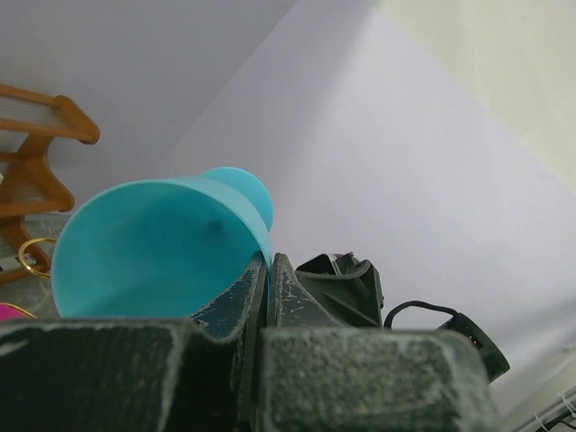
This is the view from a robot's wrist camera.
- does the surface at <271, 123> sit further than 40 cm away from the lens
Answer yes or no.
- Yes.
- is the surface at <16, 156> more distant from the lens than the surface at <400, 217>
Answer yes or no.
- No.
- Am I right that the surface at <167, 34> is closer to the camera than the surface at <420, 66>, or not? Answer yes or no.
- Yes.
- What's the camera depth reading for the surface at <303, 149>?
- Roughly 85.9 cm from the viewpoint.
- How far into the scene is the surface at <383, 218>, counting from the camera?
- It's 81.6 cm away.
- how far is the surface at <167, 34> from the surface at <303, 149> in real life
- Roughly 37.8 cm.
